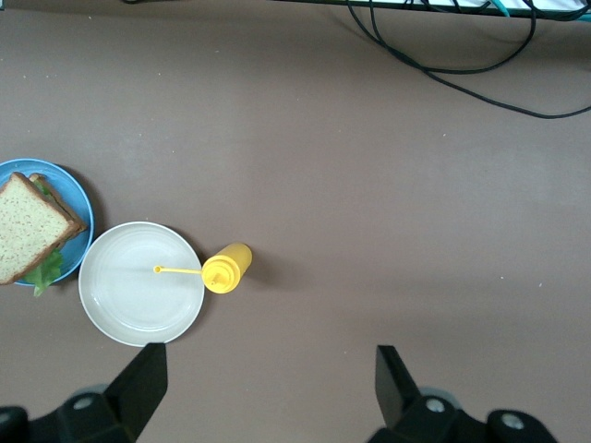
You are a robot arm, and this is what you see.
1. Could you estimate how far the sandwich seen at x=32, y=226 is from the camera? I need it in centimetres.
51.6 cm.
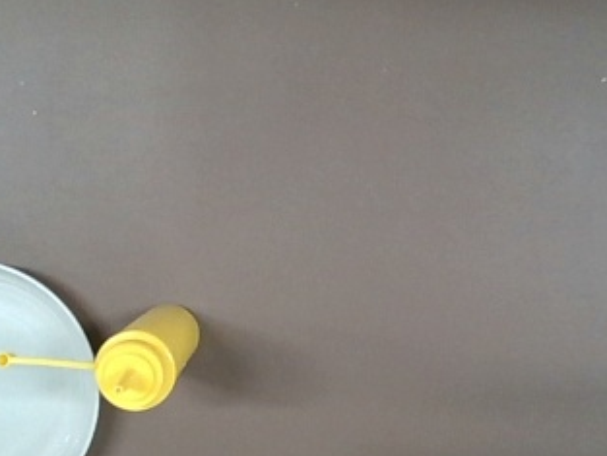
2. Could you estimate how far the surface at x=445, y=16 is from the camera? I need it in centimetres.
57.2 cm.
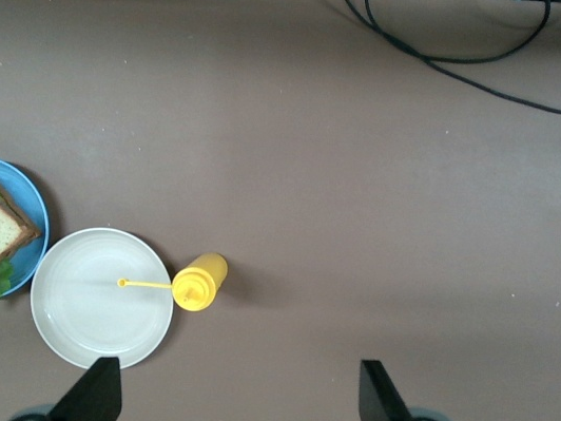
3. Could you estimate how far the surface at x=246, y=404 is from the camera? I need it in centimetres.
57.8 cm.
